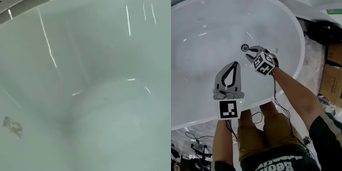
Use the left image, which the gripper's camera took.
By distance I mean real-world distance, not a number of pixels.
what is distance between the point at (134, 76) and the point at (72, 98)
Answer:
~11.9 inches.
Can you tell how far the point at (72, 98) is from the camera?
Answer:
~24.0 inches.
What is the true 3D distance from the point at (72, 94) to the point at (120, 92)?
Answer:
~8.8 inches.
